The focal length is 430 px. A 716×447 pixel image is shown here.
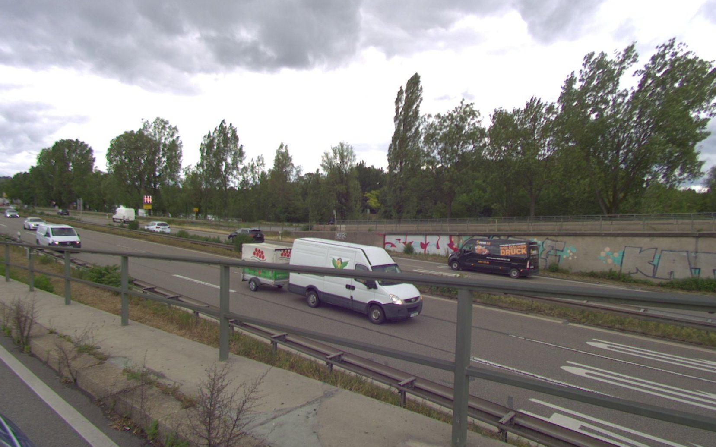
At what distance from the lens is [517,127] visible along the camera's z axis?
42.0 metres

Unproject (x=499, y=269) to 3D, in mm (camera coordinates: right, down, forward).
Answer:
(9468, 3021, 28998)

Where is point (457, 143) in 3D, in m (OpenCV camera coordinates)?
(10.97, -8.66, 47.80)

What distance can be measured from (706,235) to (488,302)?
1670 cm

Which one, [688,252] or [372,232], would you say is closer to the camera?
[688,252]

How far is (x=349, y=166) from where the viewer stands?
209ft

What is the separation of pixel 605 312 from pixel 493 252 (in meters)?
12.7

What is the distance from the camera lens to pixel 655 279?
27.9 meters

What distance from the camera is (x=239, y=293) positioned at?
1981 centimetres

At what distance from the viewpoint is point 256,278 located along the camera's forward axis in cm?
2082

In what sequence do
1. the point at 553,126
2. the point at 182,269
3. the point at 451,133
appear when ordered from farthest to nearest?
the point at 451,133 → the point at 553,126 → the point at 182,269

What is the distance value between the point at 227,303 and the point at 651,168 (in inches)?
1673

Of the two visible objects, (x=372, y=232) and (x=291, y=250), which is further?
(x=372, y=232)

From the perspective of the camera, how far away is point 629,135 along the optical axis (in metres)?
45.9

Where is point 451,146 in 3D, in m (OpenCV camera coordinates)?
(9.93, -8.01, 45.80)

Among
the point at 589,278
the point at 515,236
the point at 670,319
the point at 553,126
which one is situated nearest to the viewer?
the point at 670,319

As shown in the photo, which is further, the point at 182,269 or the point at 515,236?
the point at 515,236

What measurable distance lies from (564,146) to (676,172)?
14.6 meters

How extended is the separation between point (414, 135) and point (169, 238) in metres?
32.7

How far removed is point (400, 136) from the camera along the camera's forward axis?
5572 cm

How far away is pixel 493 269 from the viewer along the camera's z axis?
29248mm

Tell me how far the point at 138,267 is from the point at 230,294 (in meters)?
10.1

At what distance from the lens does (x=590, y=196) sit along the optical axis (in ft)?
151
